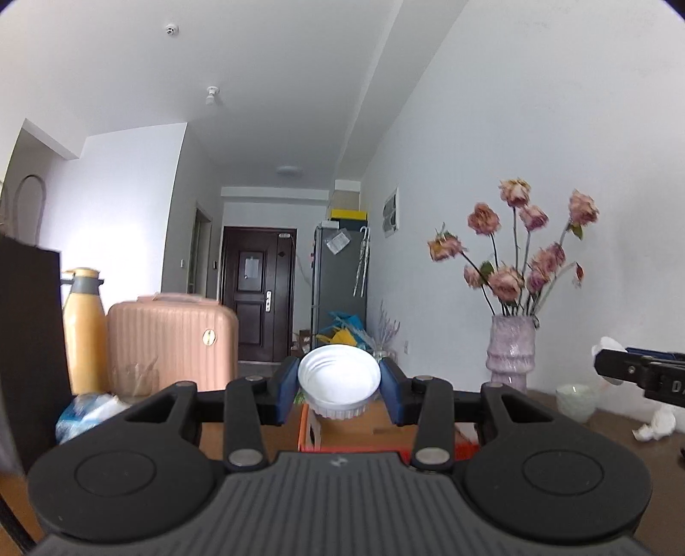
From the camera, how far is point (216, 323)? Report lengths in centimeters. 60.8
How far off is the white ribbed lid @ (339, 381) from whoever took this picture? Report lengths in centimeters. 13.4
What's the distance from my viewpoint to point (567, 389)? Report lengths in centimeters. 59.4
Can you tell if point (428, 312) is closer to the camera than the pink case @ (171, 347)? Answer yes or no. No
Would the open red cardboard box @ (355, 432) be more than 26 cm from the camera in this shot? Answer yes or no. Yes
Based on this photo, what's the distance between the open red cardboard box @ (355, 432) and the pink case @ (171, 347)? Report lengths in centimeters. 40.8
